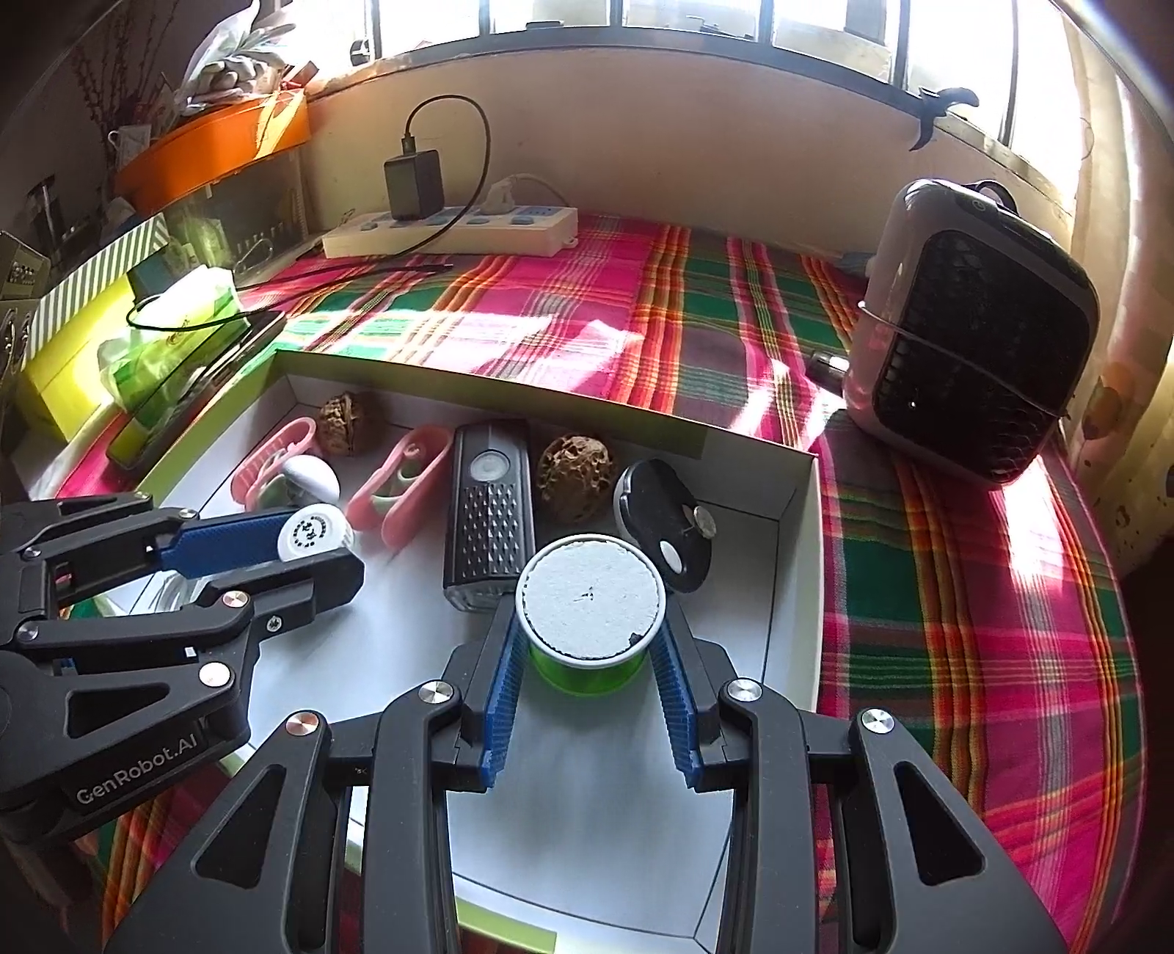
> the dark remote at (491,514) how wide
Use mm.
roughly 25 mm
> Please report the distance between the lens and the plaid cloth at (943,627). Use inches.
roughly 5.0 in
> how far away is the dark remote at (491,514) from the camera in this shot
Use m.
roughly 0.130 m
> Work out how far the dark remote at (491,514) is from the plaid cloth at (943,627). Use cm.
roughly 17.1 cm
